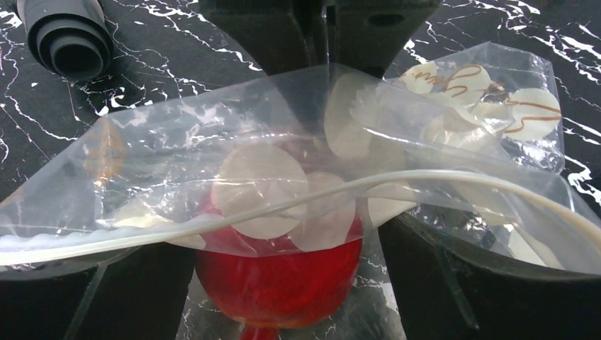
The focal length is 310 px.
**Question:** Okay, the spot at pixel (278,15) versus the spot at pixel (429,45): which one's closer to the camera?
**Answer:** spot at pixel (278,15)

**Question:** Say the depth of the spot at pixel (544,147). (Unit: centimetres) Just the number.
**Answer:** 20.2

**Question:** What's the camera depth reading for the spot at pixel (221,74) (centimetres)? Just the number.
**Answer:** 24.8

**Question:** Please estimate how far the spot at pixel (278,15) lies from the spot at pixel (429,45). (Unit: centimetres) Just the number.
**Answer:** 23.7

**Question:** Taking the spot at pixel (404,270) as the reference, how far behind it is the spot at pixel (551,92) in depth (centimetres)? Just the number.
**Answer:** 11.5

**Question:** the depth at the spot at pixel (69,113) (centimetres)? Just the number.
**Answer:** 23.1

